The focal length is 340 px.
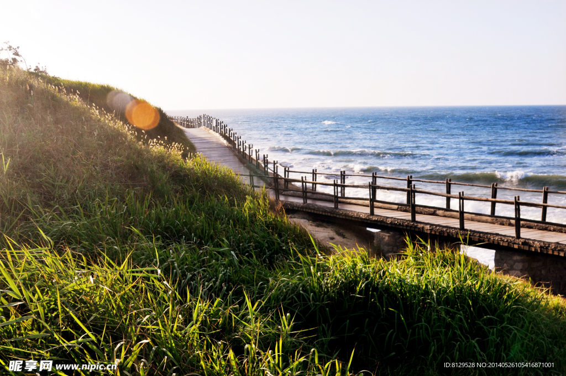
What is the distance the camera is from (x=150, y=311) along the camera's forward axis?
10.8 feet

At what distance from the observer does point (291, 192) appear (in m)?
15.4

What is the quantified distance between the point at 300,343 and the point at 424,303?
1.70 m

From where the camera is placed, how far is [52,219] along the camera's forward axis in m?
5.34

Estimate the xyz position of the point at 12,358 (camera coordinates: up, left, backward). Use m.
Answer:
(-1.32, 2.10, -2.67)

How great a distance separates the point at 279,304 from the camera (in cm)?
402

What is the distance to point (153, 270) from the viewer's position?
4.25 meters

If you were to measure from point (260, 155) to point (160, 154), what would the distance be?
3663cm

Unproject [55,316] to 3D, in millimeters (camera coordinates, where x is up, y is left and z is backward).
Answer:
(-1143, 2031, -3076)

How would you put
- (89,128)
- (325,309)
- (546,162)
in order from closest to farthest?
(325,309), (89,128), (546,162)

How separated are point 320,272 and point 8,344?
3126mm

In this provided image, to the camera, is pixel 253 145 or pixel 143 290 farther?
pixel 253 145

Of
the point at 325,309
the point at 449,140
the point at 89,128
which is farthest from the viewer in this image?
the point at 449,140

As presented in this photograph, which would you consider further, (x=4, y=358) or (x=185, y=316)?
(x=185, y=316)

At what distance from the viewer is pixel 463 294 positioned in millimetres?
4285

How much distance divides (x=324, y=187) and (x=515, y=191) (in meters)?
14.4

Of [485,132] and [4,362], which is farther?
[485,132]

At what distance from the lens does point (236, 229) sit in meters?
5.86

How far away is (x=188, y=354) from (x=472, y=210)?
2137 centimetres

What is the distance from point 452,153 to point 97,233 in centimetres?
4841

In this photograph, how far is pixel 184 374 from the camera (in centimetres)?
280

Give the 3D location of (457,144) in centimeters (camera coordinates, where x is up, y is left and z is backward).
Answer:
(696, -2769, -5453)

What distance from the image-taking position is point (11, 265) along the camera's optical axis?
3.18 m
